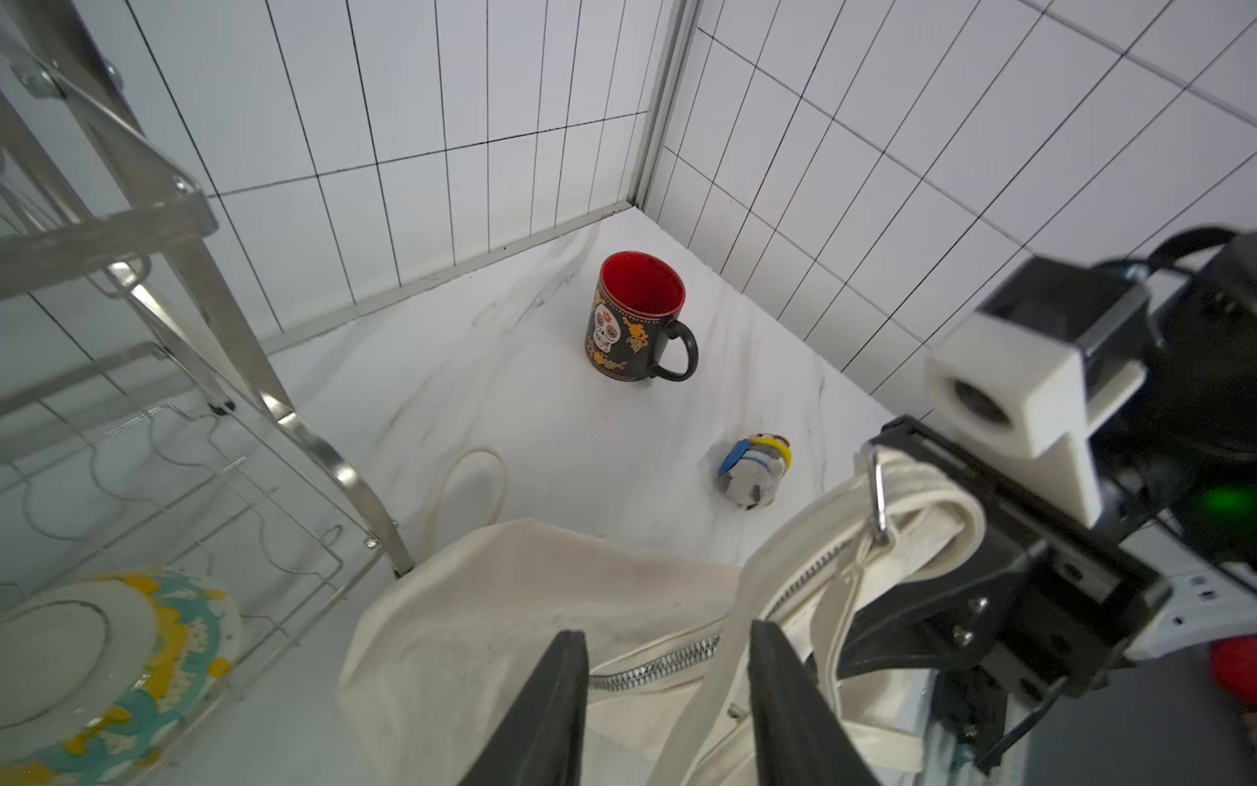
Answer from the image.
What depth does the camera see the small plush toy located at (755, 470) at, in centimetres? It's roughly 48 centimetres from the lens.
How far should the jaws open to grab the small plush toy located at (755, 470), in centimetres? That'd be about 6 centimetres.
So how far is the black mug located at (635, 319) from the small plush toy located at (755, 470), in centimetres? That's roughly 20 centimetres.
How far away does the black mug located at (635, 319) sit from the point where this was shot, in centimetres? About 47 centimetres from the camera.
